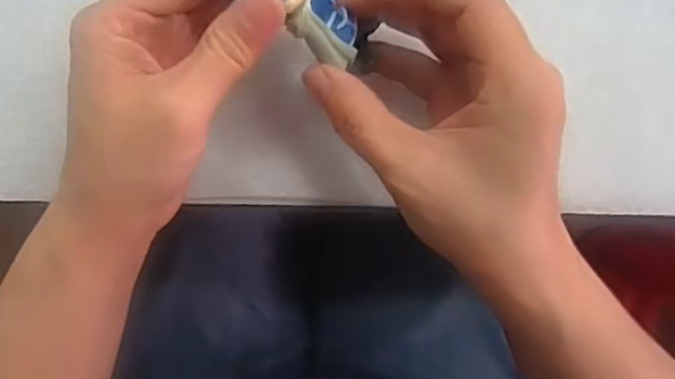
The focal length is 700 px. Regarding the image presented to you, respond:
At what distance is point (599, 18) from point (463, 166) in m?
0.117

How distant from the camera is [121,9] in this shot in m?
0.228

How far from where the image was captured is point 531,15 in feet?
1.034

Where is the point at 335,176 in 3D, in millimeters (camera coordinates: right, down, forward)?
(-2, -5, 295)

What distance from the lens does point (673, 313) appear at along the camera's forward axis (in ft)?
3.035

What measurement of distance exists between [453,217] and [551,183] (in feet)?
0.118

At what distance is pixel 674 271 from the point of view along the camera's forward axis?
911mm

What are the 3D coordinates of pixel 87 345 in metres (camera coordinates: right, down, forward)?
(-0.098, 0.061, 0.264)

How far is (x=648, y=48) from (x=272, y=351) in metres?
0.287

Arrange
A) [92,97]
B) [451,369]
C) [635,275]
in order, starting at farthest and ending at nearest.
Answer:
1. [635,275]
2. [451,369]
3. [92,97]

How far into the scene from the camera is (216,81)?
0.228m

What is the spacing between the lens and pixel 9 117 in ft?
0.894

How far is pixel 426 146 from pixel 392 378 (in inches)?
10.32

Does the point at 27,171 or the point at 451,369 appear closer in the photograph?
the point at 27,171

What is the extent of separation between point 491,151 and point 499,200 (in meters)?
0.017

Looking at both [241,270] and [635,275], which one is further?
[635,275]

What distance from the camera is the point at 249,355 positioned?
463 millimetres

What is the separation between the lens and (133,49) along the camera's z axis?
0.758 ft

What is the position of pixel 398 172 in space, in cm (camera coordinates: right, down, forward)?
(2.1, -0.6, 25.4)

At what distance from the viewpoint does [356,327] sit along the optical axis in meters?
0.485

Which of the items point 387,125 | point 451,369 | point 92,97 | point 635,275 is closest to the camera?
point 92,97

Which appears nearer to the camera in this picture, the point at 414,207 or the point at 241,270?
the point at 414,207

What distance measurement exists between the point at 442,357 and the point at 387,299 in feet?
0.163
